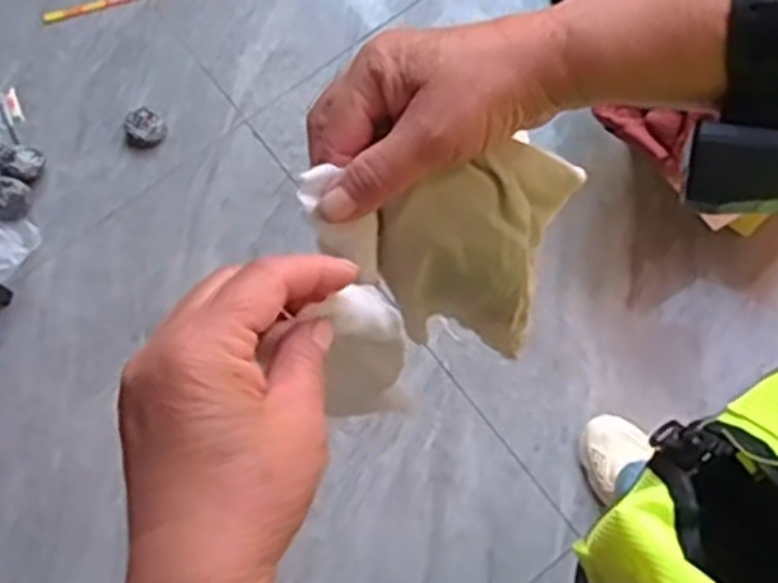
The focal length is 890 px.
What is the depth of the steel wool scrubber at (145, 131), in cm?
142.5
